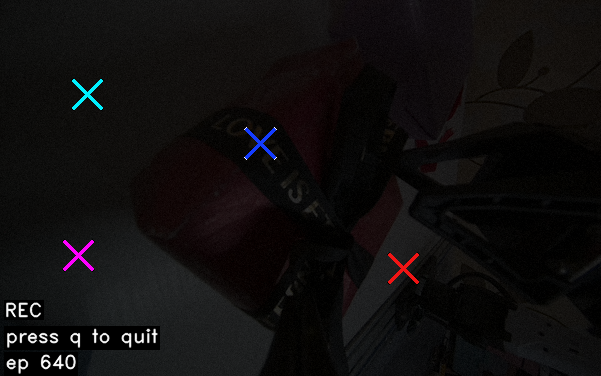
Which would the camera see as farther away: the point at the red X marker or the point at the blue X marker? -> point at the red X marker
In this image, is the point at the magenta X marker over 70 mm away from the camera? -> yes
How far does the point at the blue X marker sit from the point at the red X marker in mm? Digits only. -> 422
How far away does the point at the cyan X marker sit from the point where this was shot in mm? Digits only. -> 103
